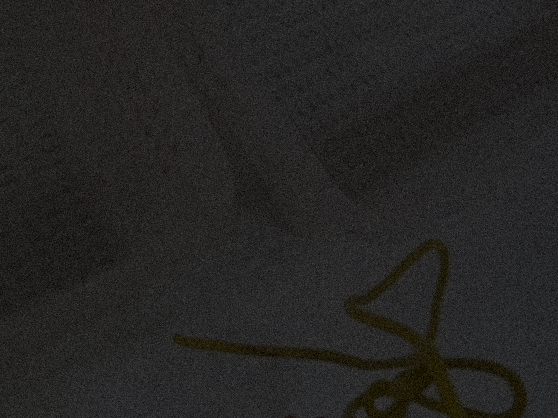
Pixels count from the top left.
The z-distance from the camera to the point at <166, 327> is 30.7cm.
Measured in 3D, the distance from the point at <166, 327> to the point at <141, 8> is 15.9cm.
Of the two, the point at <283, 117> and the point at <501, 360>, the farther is the point at <501, 360>.
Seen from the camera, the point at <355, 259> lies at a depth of 36.4cm.
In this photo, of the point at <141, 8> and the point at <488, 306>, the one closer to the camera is the point at <141, 8>.
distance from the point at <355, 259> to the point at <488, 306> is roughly 9.5cm
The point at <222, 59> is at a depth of 26.4cm.
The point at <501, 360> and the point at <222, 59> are 25.4cm apart.
